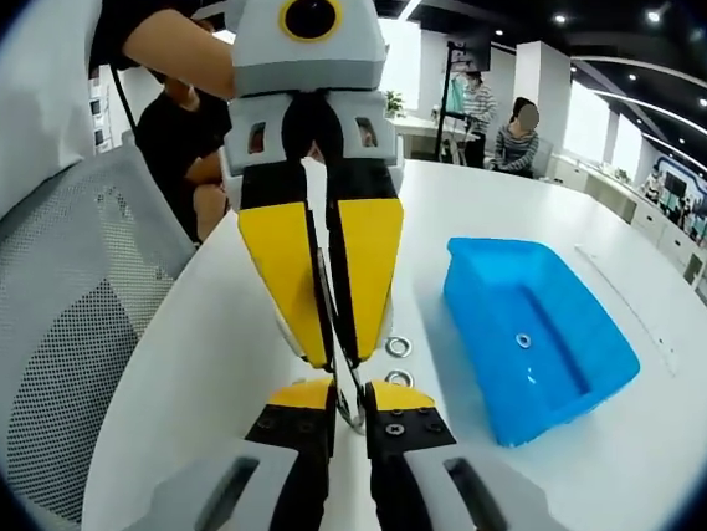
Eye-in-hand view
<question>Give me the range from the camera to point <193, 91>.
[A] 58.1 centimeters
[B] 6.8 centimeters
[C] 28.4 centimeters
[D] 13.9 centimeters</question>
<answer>[A]</answer>
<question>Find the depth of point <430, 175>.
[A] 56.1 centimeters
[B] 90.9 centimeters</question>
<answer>[A]</answer>
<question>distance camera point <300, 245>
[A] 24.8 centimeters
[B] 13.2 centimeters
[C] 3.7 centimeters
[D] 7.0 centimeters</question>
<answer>[D]</answer>
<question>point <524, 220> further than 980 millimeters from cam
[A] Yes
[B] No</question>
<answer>[B]</answer>
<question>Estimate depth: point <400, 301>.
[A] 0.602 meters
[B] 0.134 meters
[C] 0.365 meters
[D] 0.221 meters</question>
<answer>[D]</answer>
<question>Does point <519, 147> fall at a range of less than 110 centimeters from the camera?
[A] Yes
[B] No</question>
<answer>[B]</answer>
